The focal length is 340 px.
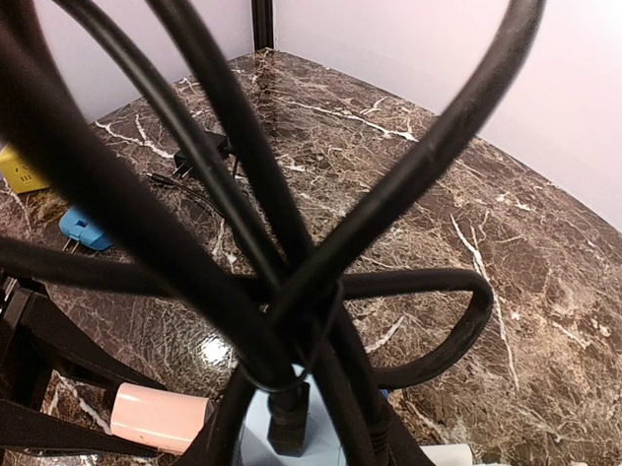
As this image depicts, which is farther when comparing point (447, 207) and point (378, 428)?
point (447, 207)

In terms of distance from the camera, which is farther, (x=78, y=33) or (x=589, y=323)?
(x=78, y=33)

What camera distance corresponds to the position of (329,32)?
0.507 m

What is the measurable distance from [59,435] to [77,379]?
0.056m

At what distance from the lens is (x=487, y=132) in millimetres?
417

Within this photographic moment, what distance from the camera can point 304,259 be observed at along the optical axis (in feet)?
0.200

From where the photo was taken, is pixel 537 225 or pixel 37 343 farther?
pixel 537 225

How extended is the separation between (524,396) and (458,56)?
409 millimetres

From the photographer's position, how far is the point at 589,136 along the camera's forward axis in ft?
1.019

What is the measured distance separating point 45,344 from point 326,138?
337 mm

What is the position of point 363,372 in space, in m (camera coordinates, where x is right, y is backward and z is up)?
(0.011, -0.066, -0.029)

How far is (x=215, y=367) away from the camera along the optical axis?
0.684 feet

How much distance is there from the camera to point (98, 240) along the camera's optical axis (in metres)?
0.257

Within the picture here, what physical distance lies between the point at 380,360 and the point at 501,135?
0.360 metres

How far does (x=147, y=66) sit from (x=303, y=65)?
20.71 inches

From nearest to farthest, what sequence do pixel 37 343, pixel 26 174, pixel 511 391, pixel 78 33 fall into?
pixel 37 343, pixel 511 391, pixel 26 174, pixel 78 33

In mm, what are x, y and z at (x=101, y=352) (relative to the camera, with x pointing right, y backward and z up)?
(-98, -131, -56)

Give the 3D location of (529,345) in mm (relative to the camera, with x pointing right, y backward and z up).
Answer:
(174, -219, -89)

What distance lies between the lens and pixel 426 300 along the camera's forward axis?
0.808 ft

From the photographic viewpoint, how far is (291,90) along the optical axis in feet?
1.497

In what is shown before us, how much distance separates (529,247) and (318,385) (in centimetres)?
30.7

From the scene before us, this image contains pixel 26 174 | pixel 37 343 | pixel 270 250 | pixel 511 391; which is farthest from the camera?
pixel 26 174

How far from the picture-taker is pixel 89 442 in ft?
0.337
